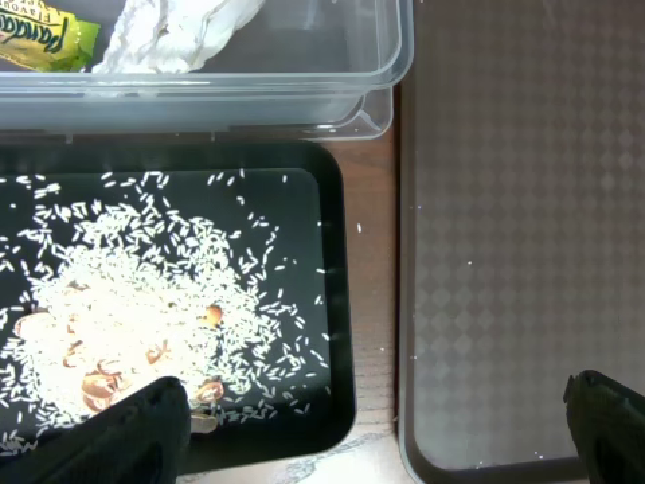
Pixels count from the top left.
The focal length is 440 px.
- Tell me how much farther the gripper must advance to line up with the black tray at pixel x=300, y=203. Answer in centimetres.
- Roughly 20.5cm ahead of the tips.
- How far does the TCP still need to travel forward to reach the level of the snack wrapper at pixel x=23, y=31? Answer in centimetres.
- Around 20.0cm to go.
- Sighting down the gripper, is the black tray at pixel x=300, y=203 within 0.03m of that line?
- No.
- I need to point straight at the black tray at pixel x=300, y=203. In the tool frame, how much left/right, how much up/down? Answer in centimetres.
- Move 4.9cm left and 3.4cm down.
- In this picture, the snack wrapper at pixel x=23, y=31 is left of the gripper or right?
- left
